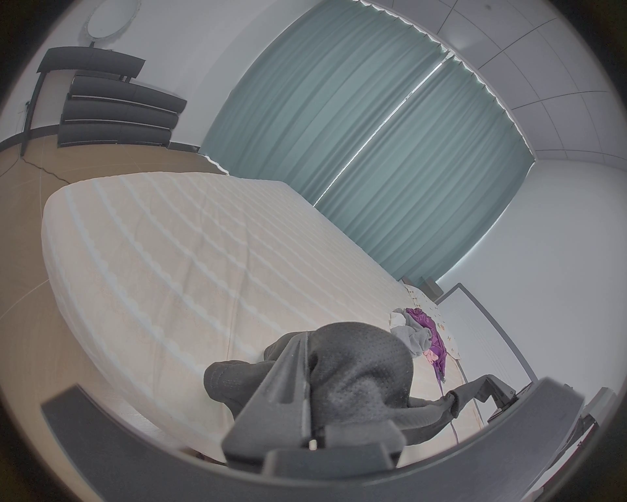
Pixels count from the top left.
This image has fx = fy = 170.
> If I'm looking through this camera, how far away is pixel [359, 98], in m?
~1.250 metres
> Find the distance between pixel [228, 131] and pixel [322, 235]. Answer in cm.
~177.2 centimetres
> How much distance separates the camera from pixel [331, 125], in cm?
~139.9 centimetres
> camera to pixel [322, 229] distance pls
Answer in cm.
~108.1 centimetres
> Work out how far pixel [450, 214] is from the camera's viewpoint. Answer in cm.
~147.5 centimetres
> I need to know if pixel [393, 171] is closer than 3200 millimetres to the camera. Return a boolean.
True
